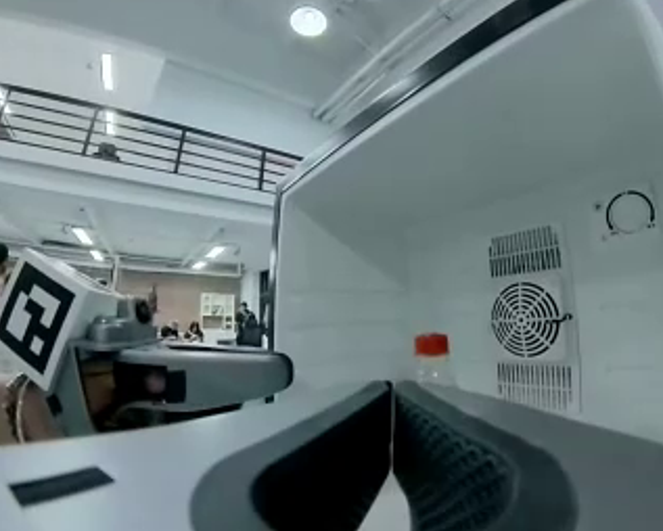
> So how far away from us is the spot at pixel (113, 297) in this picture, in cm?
22 centimetres
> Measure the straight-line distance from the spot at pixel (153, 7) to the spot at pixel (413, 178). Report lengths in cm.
488 centimetres
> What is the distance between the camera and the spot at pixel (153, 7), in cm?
312 centimetres
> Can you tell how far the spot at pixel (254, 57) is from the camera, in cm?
414 centimetres
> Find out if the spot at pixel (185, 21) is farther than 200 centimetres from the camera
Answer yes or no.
yes
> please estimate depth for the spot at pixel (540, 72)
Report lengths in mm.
131 millimetres
